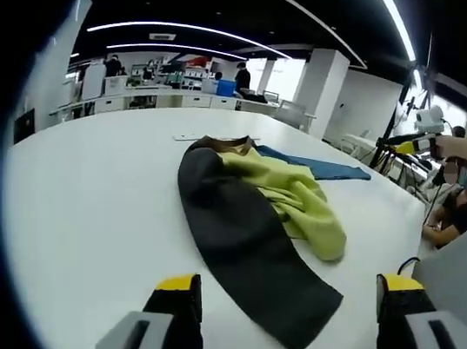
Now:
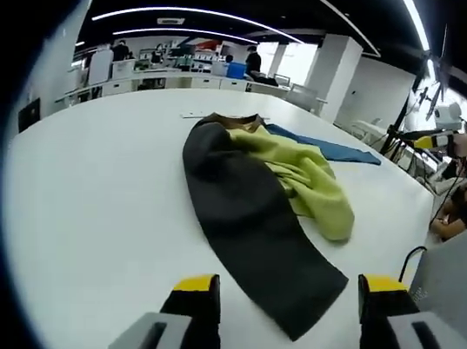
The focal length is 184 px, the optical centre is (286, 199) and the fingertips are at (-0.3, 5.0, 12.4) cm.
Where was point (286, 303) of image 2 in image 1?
[284, 323]
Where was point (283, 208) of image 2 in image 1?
[277, 233]
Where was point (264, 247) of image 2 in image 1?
[261, 271]
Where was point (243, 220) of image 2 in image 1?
[240, 245]
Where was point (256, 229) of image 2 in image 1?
[253, 255]
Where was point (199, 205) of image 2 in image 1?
[196, 231]
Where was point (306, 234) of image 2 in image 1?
[300, 256]
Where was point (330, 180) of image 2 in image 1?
[322, 203]
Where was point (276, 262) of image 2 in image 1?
[274, 285]
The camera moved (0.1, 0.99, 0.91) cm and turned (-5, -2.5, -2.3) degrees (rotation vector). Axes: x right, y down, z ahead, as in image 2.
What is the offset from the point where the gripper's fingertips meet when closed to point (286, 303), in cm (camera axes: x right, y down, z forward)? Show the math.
Match in image 1: (284, 323)
Lens distortion: too large to triangulate
Estimated depth ≈ 13.5 cm
Right of the camera ≈ -0.1 cm
Down from the camera ≈ 8.7 cm
Offset = (right, down, depth) − fingertips = (-0.1, 8.7, 13.5) − (-0.3, 5.0, 12.4) = (0.2, 3.7, 1.1) cm
Between the fingers? no
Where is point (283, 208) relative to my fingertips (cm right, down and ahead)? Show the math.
Match in image 1: (277, 233)
Lens distortion: small
With the camera's turn undone = (277, 233) rotated by (5, 2.5, 2.3) degrees = (284, 216)
Shift in y = 216 − 208 = 8 px, too small to triangulate
Estimated depth ≈ 20.6 cm
Right of the camera = (x − centre x) × depth ÷ focal length = (283 − 286) × 20.6 ÷ 184 = -0.3 cm
Down from the camera = (y − centre y) × depth ÷ focal length = (208 − 199) × 20.6 ÷ 184 = 1.0 cm
Offset = (right, down, depth) − fingertips = (-0.3, 1.0, 20.6) − (-0.3, 5.0, 12.4) = (0.0, -4.0, 8.2) cm
Between the fingers? no
